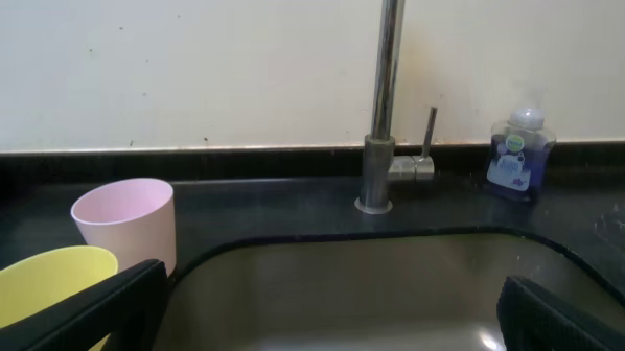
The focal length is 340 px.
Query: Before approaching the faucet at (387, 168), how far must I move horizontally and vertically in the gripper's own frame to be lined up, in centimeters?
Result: 5.9 cm right and 11.9 cm down
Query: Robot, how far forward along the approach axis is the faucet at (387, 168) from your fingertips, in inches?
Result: 11.4 in
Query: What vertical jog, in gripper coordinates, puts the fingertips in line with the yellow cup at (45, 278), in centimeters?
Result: 10.3 cm down
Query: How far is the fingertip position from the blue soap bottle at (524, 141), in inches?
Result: 17.3 in
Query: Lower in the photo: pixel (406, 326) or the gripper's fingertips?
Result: Pixel (406, 326)
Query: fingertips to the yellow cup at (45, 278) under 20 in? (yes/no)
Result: Yes
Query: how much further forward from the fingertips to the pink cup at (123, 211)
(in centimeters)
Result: 18.8 cm
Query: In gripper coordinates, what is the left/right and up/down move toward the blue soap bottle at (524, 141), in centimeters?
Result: 24.7 cm right and 10.9 cm down
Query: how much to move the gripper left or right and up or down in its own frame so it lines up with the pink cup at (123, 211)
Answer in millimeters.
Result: 200 mm left and 112 mm down
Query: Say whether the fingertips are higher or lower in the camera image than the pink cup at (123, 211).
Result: Lower
